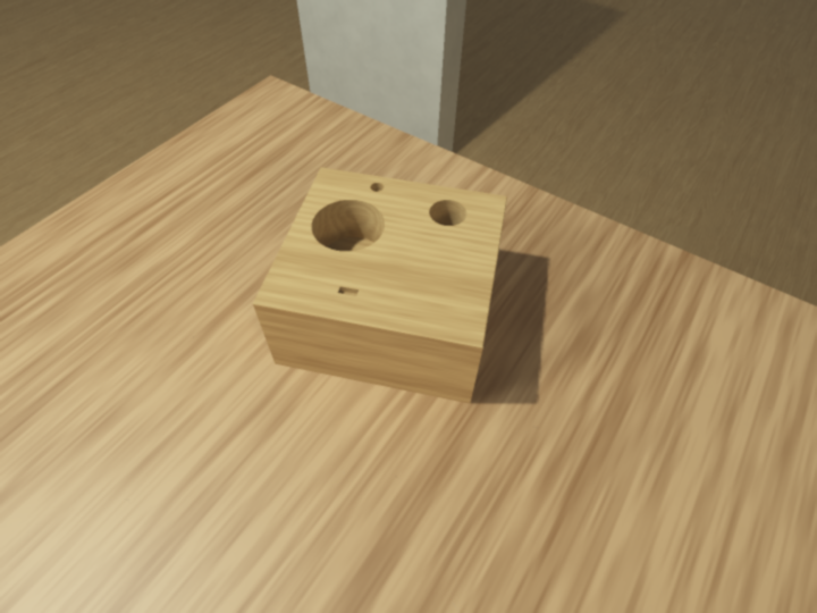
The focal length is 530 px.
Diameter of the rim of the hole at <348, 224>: 5 cm
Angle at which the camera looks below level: 53 degrees
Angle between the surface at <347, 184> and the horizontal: 0 degrees
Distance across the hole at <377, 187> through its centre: 1 cm
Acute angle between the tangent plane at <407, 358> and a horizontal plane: 90 degrees
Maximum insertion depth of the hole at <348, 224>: 3 cm
